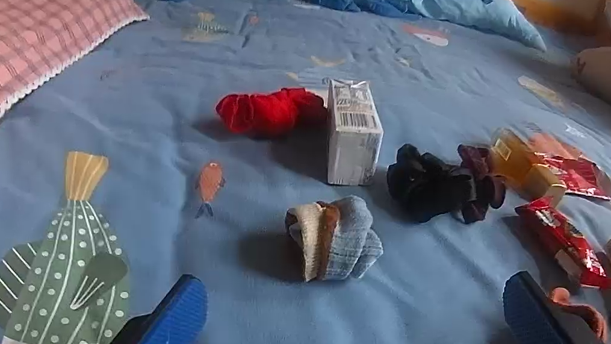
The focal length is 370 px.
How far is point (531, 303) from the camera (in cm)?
9.1
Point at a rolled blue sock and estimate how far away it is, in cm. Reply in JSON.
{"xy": [338, 245], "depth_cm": 20.4}
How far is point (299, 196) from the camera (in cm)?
28.1
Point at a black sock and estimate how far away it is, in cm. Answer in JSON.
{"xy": [426, 182], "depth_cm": 28.4}
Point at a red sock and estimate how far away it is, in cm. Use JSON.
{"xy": [268, 111], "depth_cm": 31.8}
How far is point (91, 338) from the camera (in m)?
0.15
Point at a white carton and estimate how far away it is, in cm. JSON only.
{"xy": [353, 132], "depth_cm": 28.0}
